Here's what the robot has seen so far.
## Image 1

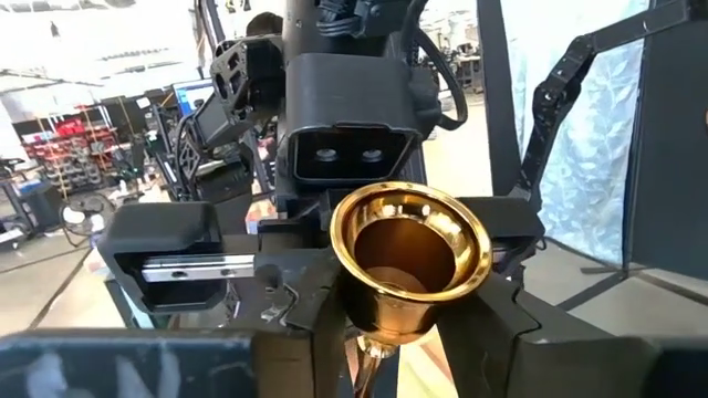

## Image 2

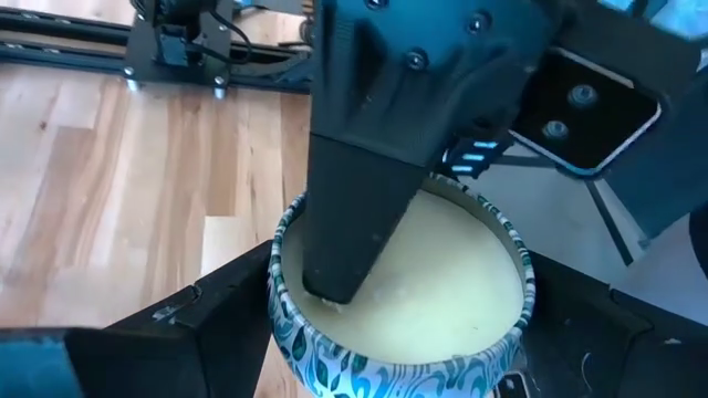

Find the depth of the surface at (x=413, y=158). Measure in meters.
The surface at (x=413, y=158) sits about 0.083 metres away.
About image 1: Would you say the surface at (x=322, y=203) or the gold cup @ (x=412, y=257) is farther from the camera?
The surface at (x=322, y=203) sits farther back.
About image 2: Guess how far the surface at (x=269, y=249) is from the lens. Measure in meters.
0.097 metres, roughly.
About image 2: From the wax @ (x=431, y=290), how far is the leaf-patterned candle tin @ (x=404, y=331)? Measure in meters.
Approximately 0.013 metres.
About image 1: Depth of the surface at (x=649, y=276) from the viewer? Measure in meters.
The depth is 2.026 metres.
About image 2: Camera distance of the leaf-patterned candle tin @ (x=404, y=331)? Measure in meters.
The leaf-patterned candle tin @ (x=404, y=331) sits about 0.082 metres away.
